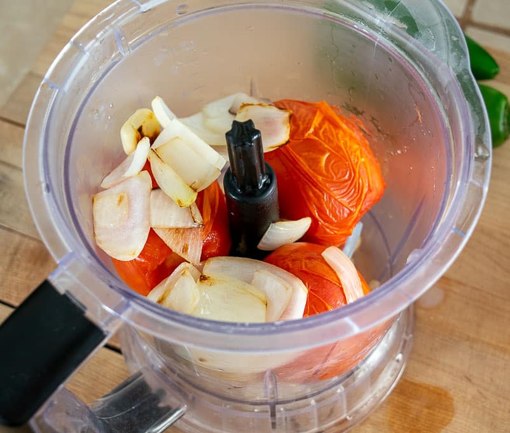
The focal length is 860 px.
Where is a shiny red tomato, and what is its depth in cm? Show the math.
Location: (325, 171)
Edges: (310, 102), (341, 244)
Size in pixels = sqrt((341 - 310)^2 + (244 - 102)^2) = 145 px
True size: about 6.7 cm
Depth = focal length * true size / size in pixels = 860 * 6.7 / 145 = 39.7 cm
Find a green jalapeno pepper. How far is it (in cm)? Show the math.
Location: (496, 113)
Edges: (491, 87), (502, 143)
Size in pixels = sqrt((502 - 491)^2 + (143 - 87)^2) = 57 px
True size: about 3.1 cm
Depth = focal length * true size / size in pixels = 860 * 3.1 / 57 = 46.8 cm
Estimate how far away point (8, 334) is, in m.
0.289
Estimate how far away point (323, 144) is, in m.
0.399
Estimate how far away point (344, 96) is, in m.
0.419
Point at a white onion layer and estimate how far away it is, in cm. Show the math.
Location: (123, 217)
Edges: (114, 258), (133, 176)
Size in pixels = sqrt((133 - 114)^2 + (258 - 176)^2) = 84 px
True size: about 3.5 cm
Depth = focal length * true size / size in pixels = 860 * 3.5 / 84 = 35.8 cm
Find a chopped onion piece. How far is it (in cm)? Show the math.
Location: (247, 274)
Edges: (208, 259), (306, 300)
Size in pixels = sqrt((306 - 208)^2 + (300 - 259)^2) = 106 px
True size: about 4.4 cm
Depth = focal length * true size / size in pixels = 860 * 4.4 / 106 = 35.7 cm
